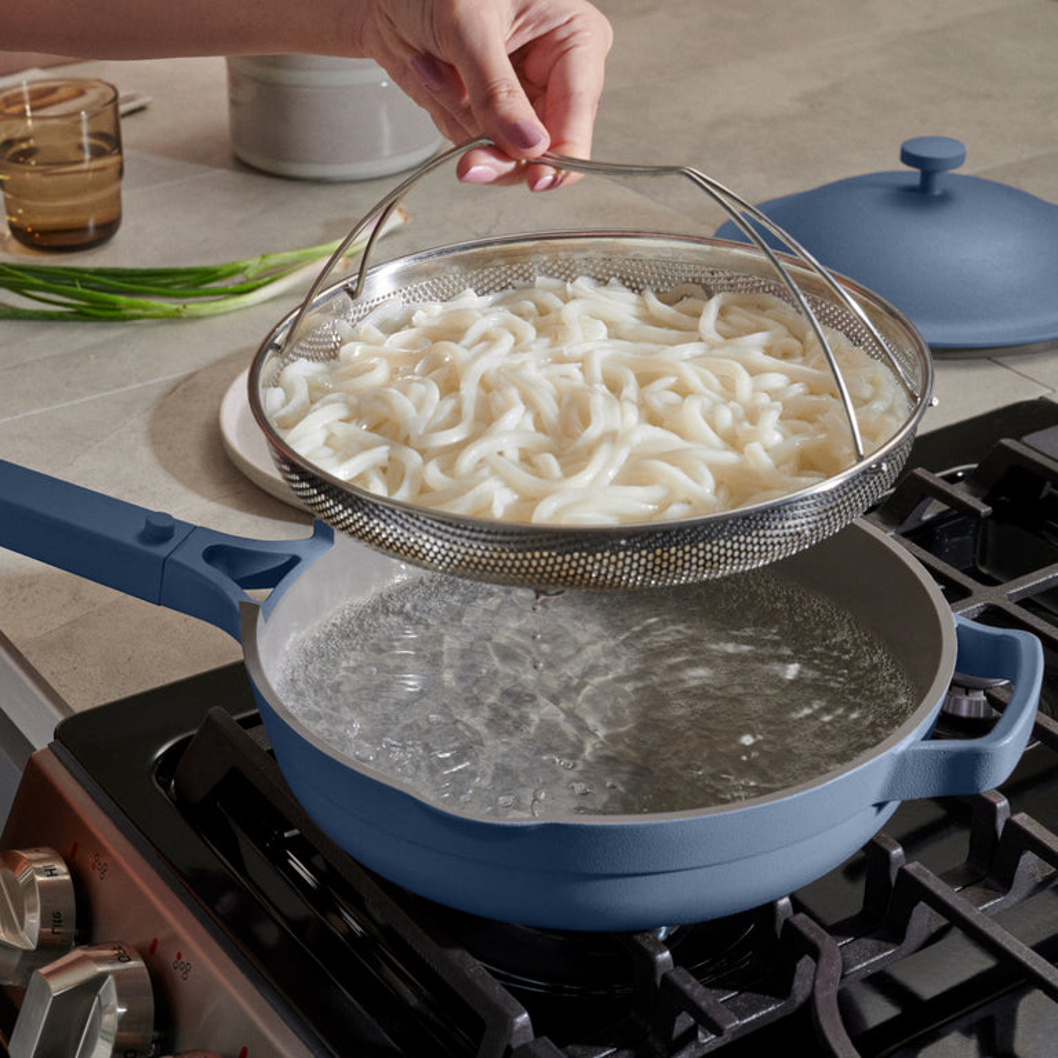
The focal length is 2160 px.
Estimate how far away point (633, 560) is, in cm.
77.0
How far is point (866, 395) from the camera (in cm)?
85.5
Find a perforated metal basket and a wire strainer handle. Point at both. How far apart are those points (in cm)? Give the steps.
Perforated metal basket: at (629, 540), depth ≈ 75.9 cm
Wire strainer handle: at (633, 170), depth ≈ 78.9 cm
Gap in the image plane ≈ 13.5 cm
Depth gap = 78.9 - 75.9 = 3.0 cm
Distance = √(gap in the image plane² + depth gap²) = √(13.5² + 3.0²) = 13.8 cm
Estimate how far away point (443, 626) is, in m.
0.903
